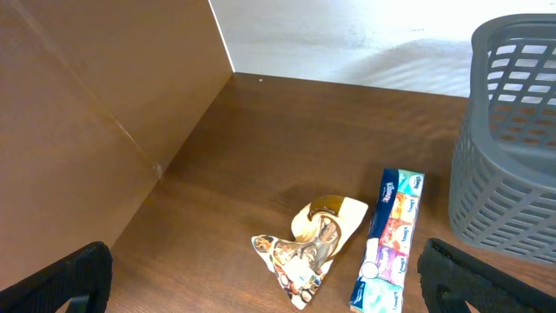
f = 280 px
Query: How far would my fingertips travel in a straight line to get to the beige snack packet?
Result: 42.5 centimeters
